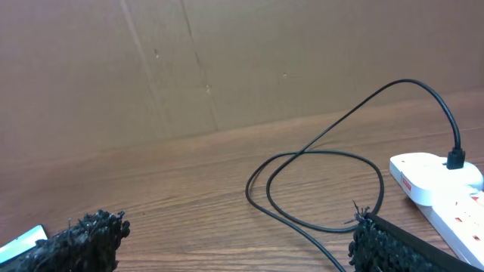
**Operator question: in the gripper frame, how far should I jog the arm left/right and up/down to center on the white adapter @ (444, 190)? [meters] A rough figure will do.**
right: 0.21 m and down: 0.09 m

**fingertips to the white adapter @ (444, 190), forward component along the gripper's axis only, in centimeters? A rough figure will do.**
14 cm

